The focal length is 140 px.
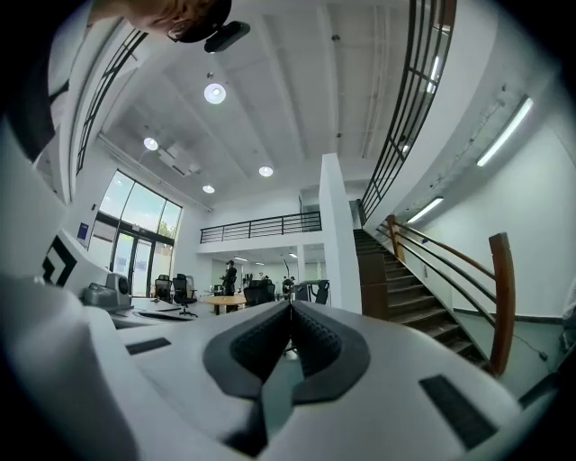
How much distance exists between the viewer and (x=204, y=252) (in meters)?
6.174

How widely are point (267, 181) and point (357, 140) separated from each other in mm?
4471

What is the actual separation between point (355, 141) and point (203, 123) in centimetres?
589.0

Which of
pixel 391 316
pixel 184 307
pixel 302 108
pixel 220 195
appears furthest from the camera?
pixel 220 195

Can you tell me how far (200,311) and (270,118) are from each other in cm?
706.8

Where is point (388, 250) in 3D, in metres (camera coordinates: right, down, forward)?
(2.255, 0.407, 2.750)

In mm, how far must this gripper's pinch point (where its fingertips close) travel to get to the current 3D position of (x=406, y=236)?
2971

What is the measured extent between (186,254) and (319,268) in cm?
841.0

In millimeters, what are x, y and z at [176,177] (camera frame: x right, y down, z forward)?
(-5450, -2646, 5090)

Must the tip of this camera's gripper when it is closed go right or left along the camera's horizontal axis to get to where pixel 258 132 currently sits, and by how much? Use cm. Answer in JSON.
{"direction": "left", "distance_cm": 123.1}

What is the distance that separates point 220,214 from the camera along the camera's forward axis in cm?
684.2

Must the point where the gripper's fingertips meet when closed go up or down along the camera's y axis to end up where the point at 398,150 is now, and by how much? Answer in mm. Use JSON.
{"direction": "up", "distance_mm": 1594}

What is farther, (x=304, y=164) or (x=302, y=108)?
(x=304, y=164)

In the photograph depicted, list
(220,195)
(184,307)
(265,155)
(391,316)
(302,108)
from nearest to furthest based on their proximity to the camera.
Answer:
(391,316)
(184,307)
(302,108)
(265,155)
(220,195)

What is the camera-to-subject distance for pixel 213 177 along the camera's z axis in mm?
6130

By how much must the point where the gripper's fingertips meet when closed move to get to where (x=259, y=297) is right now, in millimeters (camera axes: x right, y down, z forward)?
(-611, 1212, 2381)

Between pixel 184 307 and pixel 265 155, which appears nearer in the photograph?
pixel 184 307

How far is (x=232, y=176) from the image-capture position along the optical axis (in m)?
6.214

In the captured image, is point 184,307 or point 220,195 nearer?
point 184,307

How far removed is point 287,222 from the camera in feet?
18.632

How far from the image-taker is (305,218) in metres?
5.569

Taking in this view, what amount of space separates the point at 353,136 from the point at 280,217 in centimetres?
456.1

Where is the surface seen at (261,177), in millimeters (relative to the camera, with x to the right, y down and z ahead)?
(-1493, -2790, 6471)

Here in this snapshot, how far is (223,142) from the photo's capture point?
4.499 meters

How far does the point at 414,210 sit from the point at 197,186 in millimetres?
9194

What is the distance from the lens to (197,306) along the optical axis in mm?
4166

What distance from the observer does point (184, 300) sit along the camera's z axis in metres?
2.912
